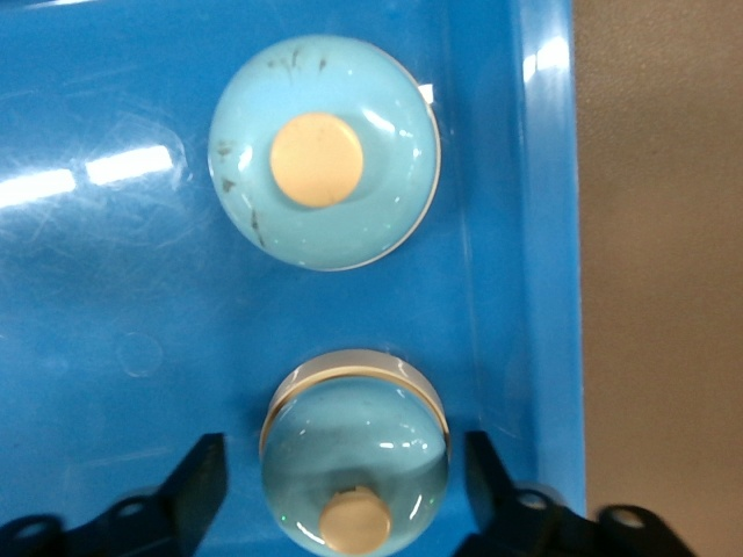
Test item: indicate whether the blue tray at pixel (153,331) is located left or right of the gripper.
My answer: left.
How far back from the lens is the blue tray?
5.9 inches from the camera.
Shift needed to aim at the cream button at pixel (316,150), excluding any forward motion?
You'd go 0.1 inches left and 3.7 inches up.
